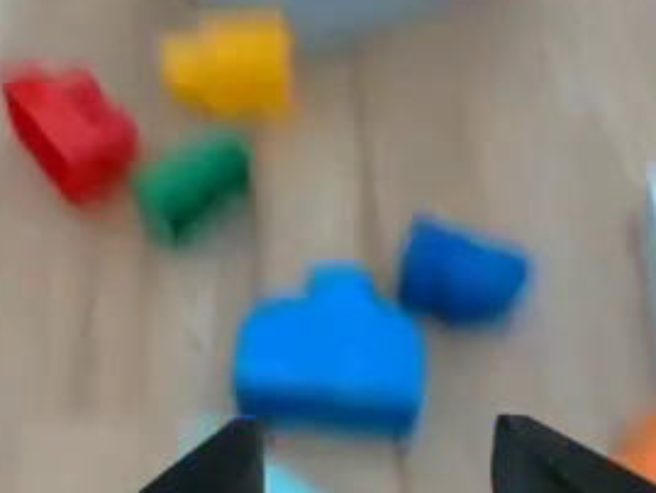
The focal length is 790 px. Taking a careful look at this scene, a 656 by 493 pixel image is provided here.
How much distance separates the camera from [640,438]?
20.5cm

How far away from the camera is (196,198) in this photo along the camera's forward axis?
1.048ft

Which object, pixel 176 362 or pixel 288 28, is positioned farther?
pixel 288 28

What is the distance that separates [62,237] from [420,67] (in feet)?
0.632

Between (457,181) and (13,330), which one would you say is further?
(457,181)

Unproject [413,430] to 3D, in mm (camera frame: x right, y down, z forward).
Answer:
(31, 68, 285)

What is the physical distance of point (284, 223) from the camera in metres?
0.340

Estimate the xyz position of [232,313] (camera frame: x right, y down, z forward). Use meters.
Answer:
(-0.038, 0.027, 0.312)

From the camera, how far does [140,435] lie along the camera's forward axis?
27.9 centimetres

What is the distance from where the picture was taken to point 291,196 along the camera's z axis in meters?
0.348

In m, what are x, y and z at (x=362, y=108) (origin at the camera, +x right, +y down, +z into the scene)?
(0.016, -0.065, 0.382)

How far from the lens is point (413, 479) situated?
273 mm

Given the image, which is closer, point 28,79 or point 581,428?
point 581,428

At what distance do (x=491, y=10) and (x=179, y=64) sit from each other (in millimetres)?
172

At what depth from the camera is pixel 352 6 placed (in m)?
0.392

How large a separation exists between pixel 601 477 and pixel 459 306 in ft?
0.705

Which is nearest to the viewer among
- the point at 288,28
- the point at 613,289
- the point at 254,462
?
the point at 254,462

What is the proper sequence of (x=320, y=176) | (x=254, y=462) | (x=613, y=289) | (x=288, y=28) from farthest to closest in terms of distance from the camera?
(x=288, y=28) > (x=320, y=176) > (x=613, y=289) > (x=254, y=462)

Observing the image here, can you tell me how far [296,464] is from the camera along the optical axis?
0.275 m

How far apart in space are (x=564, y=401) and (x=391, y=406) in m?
0.076

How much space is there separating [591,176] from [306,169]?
5.05 inches

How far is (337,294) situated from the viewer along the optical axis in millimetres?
284

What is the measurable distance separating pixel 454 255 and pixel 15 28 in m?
0.264
